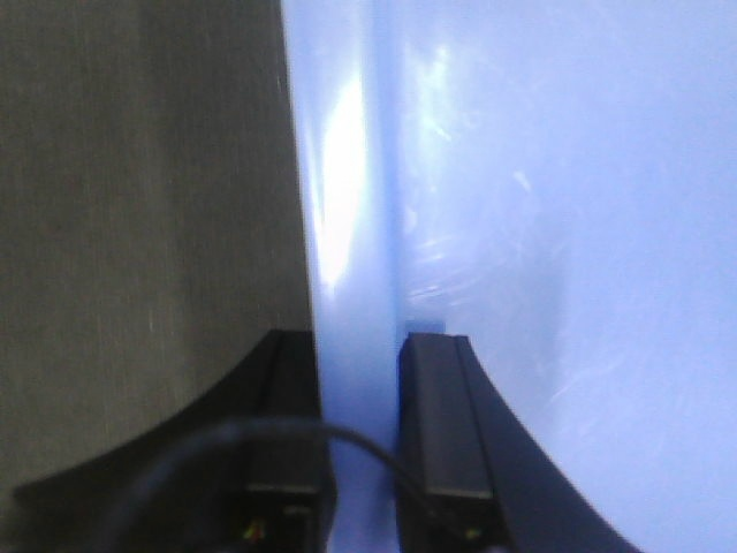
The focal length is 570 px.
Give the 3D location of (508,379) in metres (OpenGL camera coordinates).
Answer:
(0.043, -0.036, -0.162)

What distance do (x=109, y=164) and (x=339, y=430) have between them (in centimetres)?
20.0

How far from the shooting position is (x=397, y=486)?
89 mm

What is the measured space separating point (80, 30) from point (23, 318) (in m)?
0.13

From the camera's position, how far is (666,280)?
149mm

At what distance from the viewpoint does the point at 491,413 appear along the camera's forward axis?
0.09 metres

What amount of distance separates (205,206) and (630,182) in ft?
0.55

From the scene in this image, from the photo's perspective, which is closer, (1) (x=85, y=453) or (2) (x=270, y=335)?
(2) (x=270, y=335)

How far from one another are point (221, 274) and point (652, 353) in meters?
0.17

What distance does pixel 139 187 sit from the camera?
24.9cm

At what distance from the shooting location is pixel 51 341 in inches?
10.06

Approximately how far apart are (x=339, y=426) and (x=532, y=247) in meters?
0.08

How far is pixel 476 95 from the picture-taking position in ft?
0.47

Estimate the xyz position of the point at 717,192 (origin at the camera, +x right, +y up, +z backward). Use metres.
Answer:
(0.092, 0.015, -0.145)

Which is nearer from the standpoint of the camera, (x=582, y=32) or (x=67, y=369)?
(x=582, y=32)

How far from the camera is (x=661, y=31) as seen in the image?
139mm

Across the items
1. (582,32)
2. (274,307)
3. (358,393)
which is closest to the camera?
(358,393)

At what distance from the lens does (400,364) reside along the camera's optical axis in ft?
0.35

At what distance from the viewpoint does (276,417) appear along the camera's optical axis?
0.281 ft

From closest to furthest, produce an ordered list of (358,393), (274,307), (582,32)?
1. (358,393)
2. (582,32)
3. (274,307)

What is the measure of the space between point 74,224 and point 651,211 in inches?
8.81

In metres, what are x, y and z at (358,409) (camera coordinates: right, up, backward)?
(0.001, -0.027, -0.097)

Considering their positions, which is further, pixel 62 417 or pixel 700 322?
pixel 62 417
